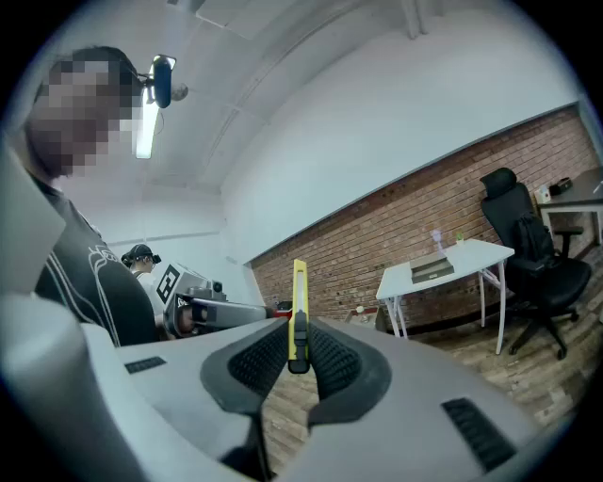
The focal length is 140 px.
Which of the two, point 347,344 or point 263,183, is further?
point 263,183

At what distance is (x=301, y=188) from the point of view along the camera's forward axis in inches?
56.16

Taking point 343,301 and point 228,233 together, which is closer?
point 343,301

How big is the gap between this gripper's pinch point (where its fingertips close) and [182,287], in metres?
0.16

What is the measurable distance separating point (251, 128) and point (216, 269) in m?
2.15

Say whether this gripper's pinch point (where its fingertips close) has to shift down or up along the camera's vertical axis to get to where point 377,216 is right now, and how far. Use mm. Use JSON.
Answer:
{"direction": "up", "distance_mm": 296}

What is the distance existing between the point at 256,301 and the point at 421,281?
2.23 m

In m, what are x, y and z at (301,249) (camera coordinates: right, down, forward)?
(0.002, 0.079, 1.694)

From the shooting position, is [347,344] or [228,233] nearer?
[347,344]

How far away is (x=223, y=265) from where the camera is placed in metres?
2.09

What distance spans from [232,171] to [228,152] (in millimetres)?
365

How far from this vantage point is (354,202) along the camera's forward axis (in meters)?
1.27

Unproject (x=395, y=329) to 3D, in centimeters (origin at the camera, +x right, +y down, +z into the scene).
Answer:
(61.0, 56.1, 75.0)

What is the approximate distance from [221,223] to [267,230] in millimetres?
1120

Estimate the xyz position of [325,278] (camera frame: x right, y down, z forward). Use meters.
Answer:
(0.263, 0.388, 1.545)

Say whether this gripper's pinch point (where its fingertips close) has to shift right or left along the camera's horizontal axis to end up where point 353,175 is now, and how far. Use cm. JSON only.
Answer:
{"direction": "right", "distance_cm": 45.1}

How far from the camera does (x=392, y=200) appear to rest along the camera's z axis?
42.24 inches

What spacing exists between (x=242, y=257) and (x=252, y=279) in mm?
415

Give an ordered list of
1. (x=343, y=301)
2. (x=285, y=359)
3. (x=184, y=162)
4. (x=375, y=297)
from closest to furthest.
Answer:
(x=285, y=359), (x=375, y=297), (x=343, y=301), (x=184, y=162)

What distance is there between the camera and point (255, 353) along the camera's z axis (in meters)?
0.07

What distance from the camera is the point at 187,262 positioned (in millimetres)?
1690

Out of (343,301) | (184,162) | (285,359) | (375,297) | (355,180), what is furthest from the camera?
(184,162)

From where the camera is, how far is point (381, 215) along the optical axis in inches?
45.19

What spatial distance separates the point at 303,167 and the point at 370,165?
0.67 m

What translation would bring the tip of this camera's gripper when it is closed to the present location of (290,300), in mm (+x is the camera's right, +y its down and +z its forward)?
(-148, 748, 1793)

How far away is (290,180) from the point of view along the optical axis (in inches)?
58.95

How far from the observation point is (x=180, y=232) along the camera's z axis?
175.2 centimetres
